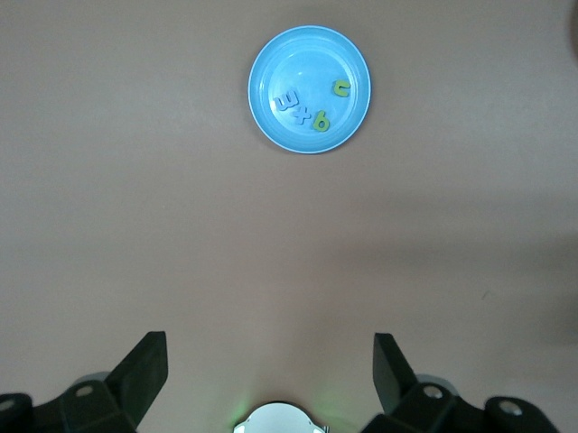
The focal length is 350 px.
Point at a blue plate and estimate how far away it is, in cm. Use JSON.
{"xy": [310, 83], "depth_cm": 58.4}
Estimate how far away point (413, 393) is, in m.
0.106
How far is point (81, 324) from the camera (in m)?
0.689
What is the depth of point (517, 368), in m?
0.680
